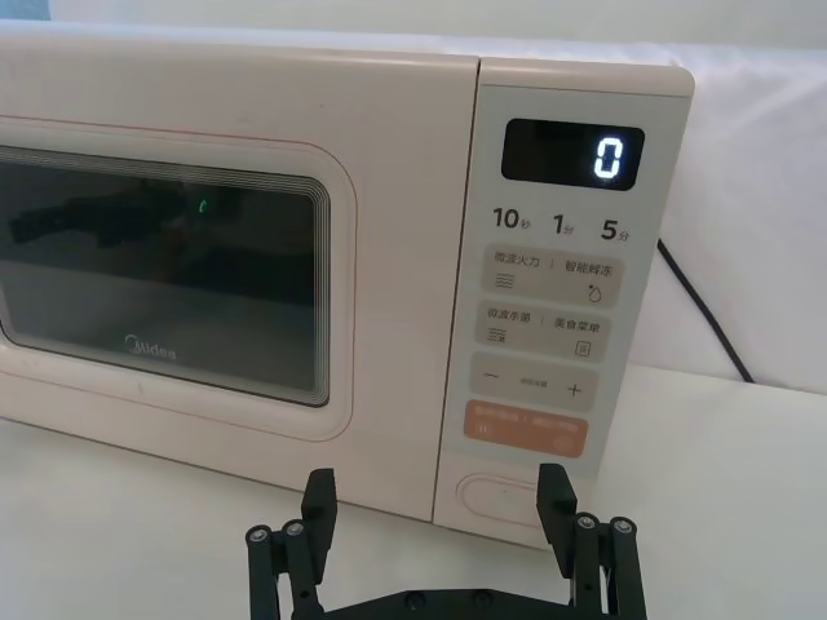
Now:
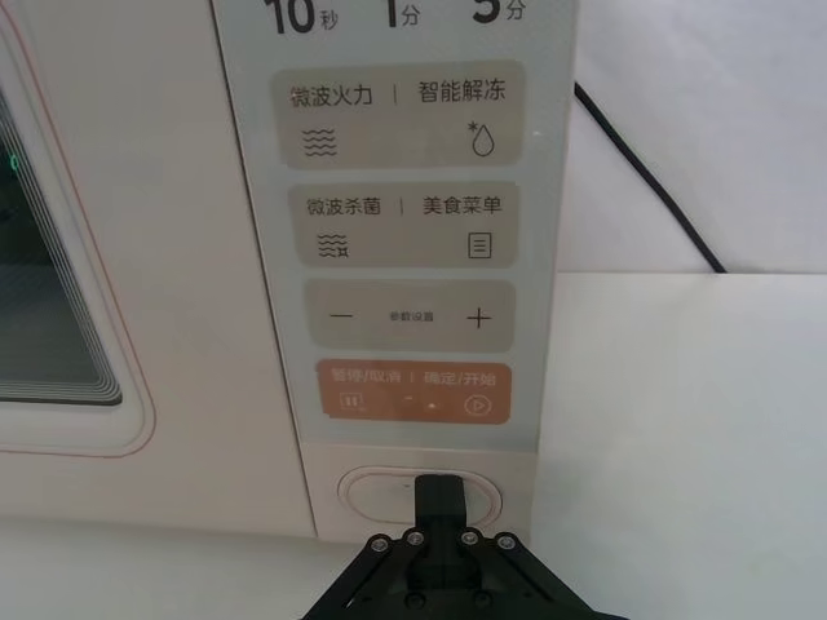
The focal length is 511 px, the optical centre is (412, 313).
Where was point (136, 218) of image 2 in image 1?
[383, 301]
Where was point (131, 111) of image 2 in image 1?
[402, 247]
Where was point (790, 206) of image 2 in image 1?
[813, 336]
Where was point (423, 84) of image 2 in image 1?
[568, 262]
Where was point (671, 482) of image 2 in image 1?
[685, 534]
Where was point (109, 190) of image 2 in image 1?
[373, 284]
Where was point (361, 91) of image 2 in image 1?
[533, 259]
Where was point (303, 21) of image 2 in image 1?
[511, 222]
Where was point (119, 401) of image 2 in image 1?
[323, 405]
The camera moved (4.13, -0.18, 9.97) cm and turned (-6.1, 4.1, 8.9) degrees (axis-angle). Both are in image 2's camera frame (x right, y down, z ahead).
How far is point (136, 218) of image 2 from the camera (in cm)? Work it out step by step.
In image 1: (383, 301)
Lens distortion: small
Corrected for the turn = (383, 301) rotated by (6.1, -4.1, -8.9) degrees = (340, 254)
Disparity in x = 340 - 136 = 204 px
Pixels from centre = 340 - 412 = -72 px
Depth = (focal length * move right - pixels from centre * move ahead) / disparity = (511 * 4.13 - (-72) * 9.97) / 204 = (2110.43 - (-717.84)) / 204 = 2828.27 / 204 = 13.9 cm
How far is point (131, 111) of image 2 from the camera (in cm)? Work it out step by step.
In image 1: (402, 247)
Lens distortion: small
Corrected for the turn = (402, 247) rotated by (6.1, -4.1, -8.9) degrees = (350, 196)
Disparity in x = 350 - 131 = 219 px
Pixels from centre = 350 - 412 = -62 px
Depth = (focal length * move right - pixels from centre * move ahead) / disparity = (511 * 4.13 - (-62) * 9.97) / 219 = (2110.43 - (-618.14)) / 219 = 2728.57 / 219 = 12.5 cm
